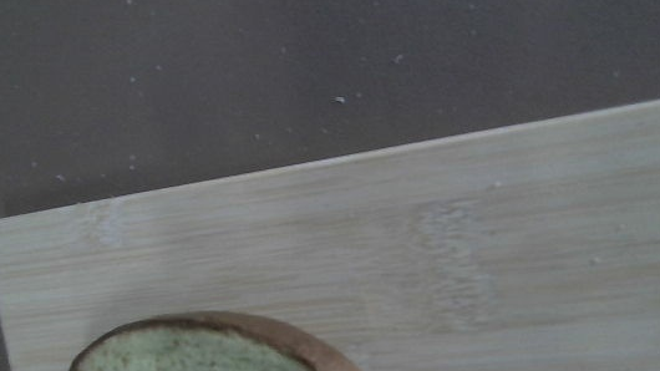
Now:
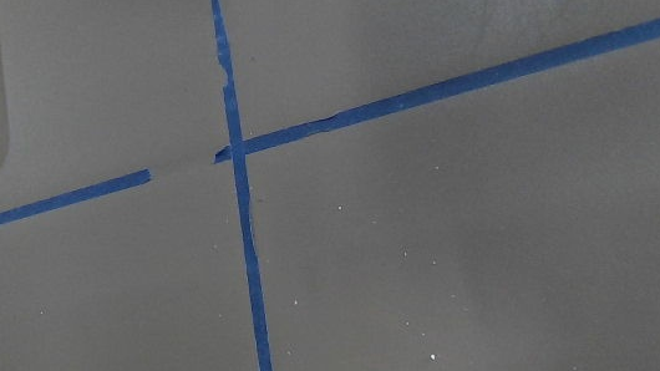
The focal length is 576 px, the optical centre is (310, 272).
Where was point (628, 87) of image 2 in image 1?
out of view
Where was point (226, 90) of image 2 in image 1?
out of view
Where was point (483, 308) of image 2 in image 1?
out of view
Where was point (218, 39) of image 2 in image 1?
out of view
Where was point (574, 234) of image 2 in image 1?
out of view
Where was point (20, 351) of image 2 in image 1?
out of view
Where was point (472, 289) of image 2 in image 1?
out of view
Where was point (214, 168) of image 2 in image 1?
out of view
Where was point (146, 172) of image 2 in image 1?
out of view
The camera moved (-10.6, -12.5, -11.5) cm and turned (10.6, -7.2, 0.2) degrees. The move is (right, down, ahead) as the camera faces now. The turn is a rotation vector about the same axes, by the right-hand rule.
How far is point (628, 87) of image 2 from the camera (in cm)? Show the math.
Match in image 1: out of view, so can't triangulate
Depth by eye ≈ 29.9 cm
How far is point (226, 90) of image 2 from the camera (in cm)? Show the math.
Match in image 1: out of view, so can't triangulate
Depth by eye ≈ 39.1 cm
